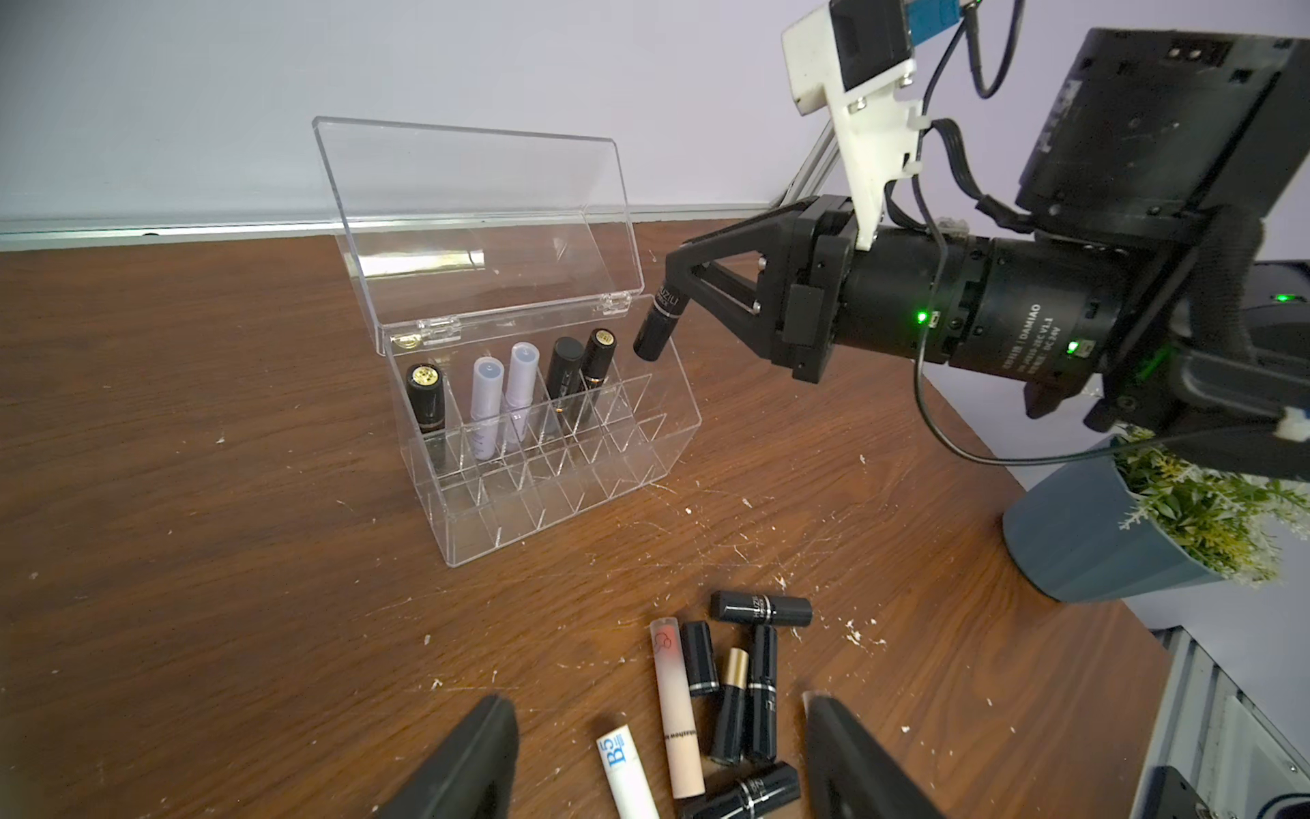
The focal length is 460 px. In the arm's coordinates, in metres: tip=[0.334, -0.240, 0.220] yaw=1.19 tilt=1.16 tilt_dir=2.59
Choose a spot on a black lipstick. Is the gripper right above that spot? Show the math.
Black lipstick: at (656, 325)
Spot straight below the gripper: (525, 780)
Offset right in the picture ~ 0.030 m
Offset up in the picture ~ 0.212 m
Picture right, in the arm's axes = (cos(yaw), sin(yaw)) = (cos(1.19), sin(1.19)) = (0.372, 0.928)
Picture up, in the arm's axes = (-sin(yaw), cos(yaw)) = (-0.928, 0.372)
Move = offset right * picture right + offset up * picture up = 0.030 * (0.372, 0.928) + 0.212 * (-0.928, 0.372) = (-0.186, 0.107) m
Target = tip + move = (0.334, -0.240) + (-0.186, 0.107) = (0.148, -0.133) m
Distance to move = sqrt((-0.186)**2 + 0.107**2) = 0.215 m
Lined up (within 0.02 m)? 0.215 >= 0.02, so no
